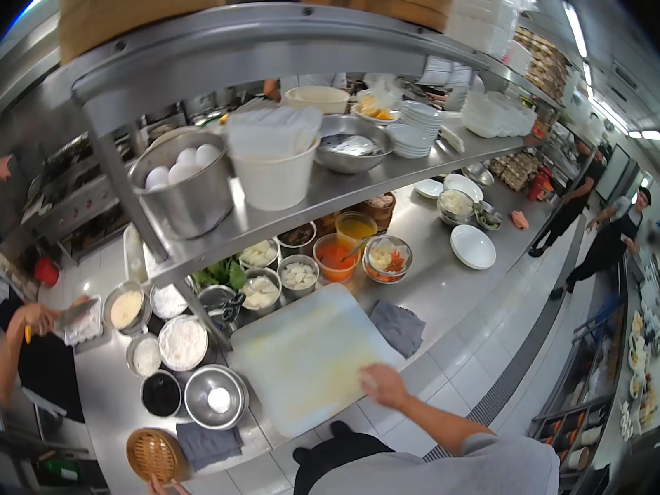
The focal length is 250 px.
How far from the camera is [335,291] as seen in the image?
2.552ft

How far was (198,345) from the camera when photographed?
595 millimetres

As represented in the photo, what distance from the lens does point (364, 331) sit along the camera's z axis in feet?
2.318

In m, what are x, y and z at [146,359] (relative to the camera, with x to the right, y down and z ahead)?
(-0.508, 0.300, 0.514)

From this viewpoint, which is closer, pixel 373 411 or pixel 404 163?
pixel 404 163

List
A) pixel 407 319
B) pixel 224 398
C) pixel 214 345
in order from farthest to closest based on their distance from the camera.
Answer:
1. pixel 407 319
2. pixel 214 345
3. pixel 224 398

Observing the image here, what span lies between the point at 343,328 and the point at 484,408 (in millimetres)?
1429

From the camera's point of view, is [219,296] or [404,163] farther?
[219,296]

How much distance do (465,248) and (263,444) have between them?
0.969 m

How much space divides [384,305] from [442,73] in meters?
0.658

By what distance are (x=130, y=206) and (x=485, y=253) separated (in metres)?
1.088

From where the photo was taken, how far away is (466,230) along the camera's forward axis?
37.60 inches

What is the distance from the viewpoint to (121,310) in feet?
1.778

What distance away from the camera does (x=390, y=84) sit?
50.5 centimetres

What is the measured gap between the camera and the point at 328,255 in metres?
0.846

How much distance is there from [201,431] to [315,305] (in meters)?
0.497

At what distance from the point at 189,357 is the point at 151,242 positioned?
41.9cm

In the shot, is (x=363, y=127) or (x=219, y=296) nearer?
(x=363, y=127)

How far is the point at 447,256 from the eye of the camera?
0.956 m

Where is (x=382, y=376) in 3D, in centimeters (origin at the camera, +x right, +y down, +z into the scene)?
(12.3, 29.2, 51.6)

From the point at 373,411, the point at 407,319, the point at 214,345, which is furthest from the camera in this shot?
the point at 373,411

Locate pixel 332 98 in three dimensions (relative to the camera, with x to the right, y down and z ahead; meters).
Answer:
(0.007, -0.350, 0.524)

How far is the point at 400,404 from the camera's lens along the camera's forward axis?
1.586 ft
